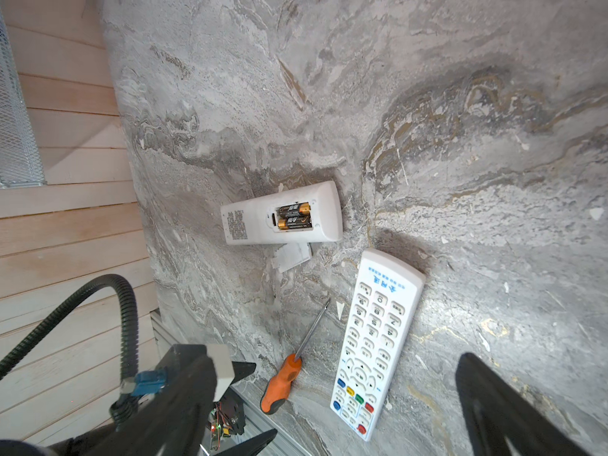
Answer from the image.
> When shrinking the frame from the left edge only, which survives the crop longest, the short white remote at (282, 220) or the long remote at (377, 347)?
the long remote
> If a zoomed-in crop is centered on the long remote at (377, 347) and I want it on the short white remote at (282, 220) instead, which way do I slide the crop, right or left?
left
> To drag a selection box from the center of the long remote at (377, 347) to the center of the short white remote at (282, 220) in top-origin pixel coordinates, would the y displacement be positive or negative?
negative
